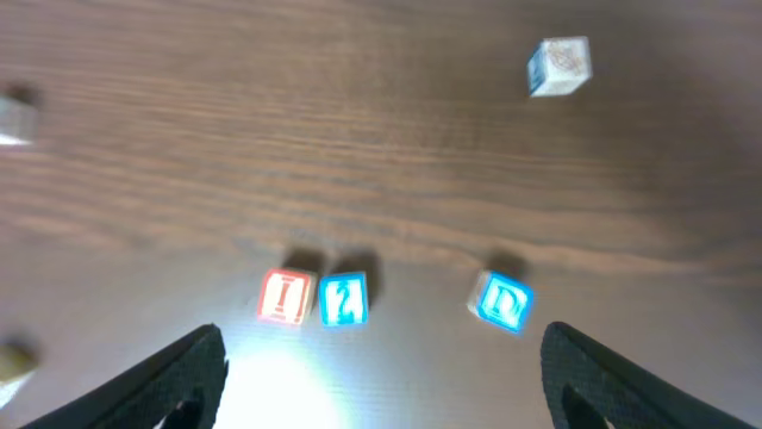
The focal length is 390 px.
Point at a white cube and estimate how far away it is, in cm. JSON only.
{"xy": [17, 112], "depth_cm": 29.5}
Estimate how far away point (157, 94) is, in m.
0.303
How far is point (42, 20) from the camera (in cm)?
31.2
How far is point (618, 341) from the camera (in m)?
0.277
